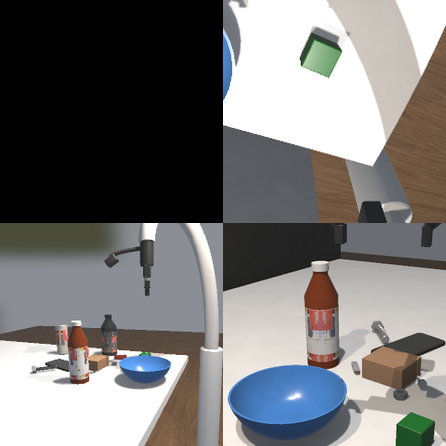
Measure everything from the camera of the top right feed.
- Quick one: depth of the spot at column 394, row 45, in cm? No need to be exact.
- 38cm
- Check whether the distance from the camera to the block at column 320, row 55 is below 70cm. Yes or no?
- Yes
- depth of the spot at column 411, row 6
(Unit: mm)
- 363mm
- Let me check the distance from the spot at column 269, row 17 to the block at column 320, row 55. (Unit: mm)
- 76mm
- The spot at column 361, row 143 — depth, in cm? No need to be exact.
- 44cm
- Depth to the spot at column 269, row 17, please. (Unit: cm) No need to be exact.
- 34cm
